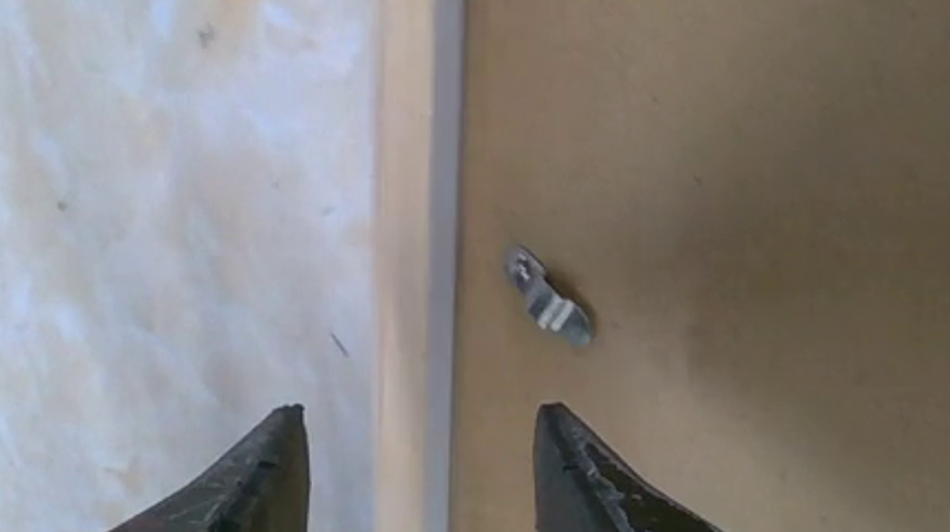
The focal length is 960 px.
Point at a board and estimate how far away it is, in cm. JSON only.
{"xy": [924, 133], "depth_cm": 13.6}
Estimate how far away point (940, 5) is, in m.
0.131
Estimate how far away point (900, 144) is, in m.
0.138
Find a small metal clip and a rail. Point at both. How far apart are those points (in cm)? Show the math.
Small metal clip: pixel (549, 299), depth ≈ 18.3 cm
Rail: pixel (412, 89), depth ≈ 19.1 cm
Difference in the image plane ≈ 4.9 cm
Depth difference = 19.1 - 18.3 = 0.8 cm
Total distance = √(difference in the image plane² + depth difference²) = √(4.9² + 0.8²) = 5.0 cm
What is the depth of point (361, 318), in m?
0.225
